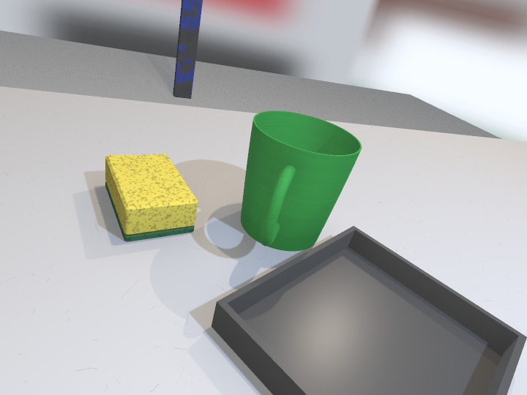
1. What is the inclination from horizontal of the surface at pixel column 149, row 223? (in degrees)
90 degrees
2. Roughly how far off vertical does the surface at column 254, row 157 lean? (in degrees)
4 degrees
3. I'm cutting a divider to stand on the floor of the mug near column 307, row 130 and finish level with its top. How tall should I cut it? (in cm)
9.6 cm
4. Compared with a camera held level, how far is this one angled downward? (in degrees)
30 degrees
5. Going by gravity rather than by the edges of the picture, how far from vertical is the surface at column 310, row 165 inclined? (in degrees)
3 degrees
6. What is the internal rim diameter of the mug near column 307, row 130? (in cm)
9.0 cm
